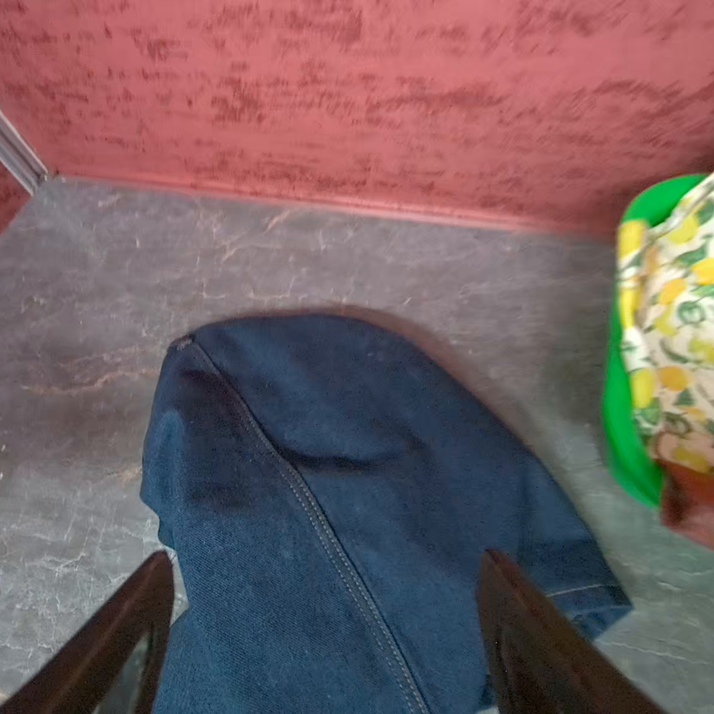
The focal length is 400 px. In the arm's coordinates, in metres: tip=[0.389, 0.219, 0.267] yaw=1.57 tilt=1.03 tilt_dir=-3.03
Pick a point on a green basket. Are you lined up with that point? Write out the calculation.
Green basket: at (637, 472)
Spot straight below the gripper: (376, 602)
Offset right in the picture ~ 0.161 m
Offset up in the picture ~ 0.056 m
Picture right, in the arm's axes = (cos(yaw), sin(yaw)) = (cos(1.57), sin(1.57)) = (0.001, 1.000)
Picture up, in the arm's axes = (-sin(yaw), cos(yaw)) = (-1.000, 0.001)
Move = offset right * picture right + offset up * picture up = 0.161 * (0.001, 1.000) + 0.056 * (-1.000, 0.001) = (-0.056, 0.161) m
Goal = tip + move = (0.389, 0.219) + (-0.056, 0.161) = (0.333, 0.380) m
Length of the move = sqrt((-0.056)**2 + 0.161**2) = 0.170 m
Lined up (within 0.02 m)? 0.170 >= 0.02, so no
